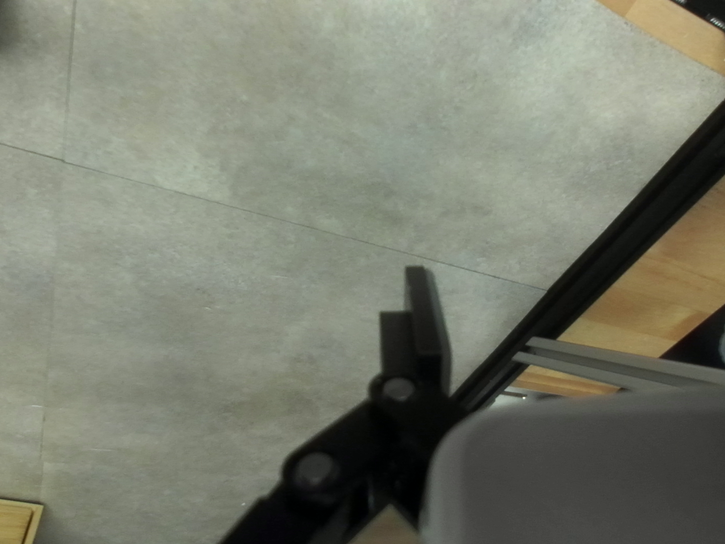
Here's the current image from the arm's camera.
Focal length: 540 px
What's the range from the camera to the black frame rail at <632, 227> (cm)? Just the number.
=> 31.9
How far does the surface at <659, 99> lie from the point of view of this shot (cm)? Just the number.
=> 27.1
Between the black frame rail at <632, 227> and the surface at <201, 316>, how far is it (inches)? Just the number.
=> 10.8
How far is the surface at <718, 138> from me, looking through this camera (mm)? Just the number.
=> 274
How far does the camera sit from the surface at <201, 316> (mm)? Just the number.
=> 356
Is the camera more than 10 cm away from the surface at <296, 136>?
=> yes
